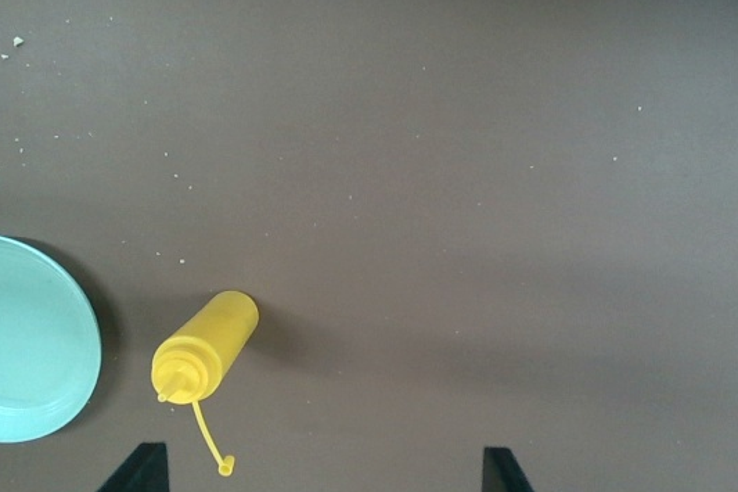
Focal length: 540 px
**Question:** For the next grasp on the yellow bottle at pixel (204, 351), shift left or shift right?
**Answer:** Left.

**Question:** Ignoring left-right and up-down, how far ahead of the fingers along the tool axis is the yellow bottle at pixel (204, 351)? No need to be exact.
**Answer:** 20 cm.

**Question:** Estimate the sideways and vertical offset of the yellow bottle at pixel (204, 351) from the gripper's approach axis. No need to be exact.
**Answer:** Left 10 cm / down 2 cm.

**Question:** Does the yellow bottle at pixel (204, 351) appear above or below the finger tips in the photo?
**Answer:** Above.

